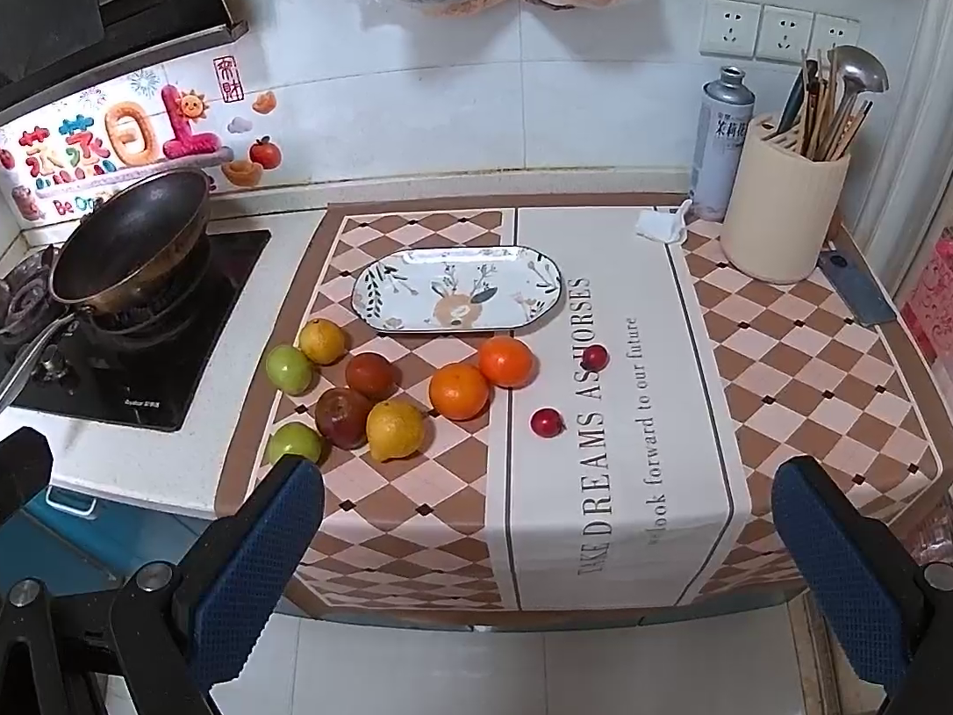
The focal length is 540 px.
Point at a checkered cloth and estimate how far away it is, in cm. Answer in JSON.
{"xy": [811, 379], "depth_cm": 60.8}
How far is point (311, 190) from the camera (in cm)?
85.7
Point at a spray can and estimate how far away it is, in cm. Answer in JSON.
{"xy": [727, 105], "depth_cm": 69.7}
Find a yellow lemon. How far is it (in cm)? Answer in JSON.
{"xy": [391, 427], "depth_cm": 51.4}
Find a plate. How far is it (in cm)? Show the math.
Pixel: (435, 288)
Edge pixels: (352, 293), (561, 287)
Apparent size = √((561 − 352)² + (293 − 287)²) = 209 px
Physical size ≈ 27.9 cm
Depth = focal length × physical size / apparent size = 540 × 27.9 / 209 = 72.1 cm
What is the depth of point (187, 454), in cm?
53.1
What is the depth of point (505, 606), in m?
0.652
